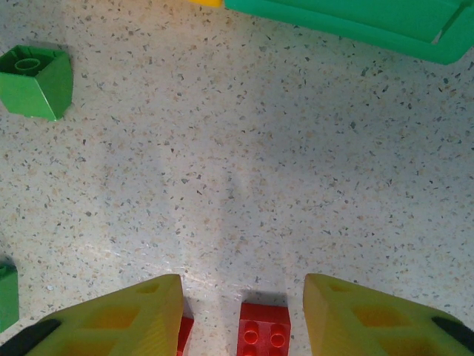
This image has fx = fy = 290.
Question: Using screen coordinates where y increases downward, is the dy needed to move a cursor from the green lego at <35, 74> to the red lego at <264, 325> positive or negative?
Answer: positive

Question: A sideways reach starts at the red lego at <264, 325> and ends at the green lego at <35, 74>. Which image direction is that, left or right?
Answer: left

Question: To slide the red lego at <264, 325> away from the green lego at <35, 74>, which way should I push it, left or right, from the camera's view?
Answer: right

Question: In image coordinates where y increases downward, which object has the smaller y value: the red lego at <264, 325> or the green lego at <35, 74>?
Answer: the green lego

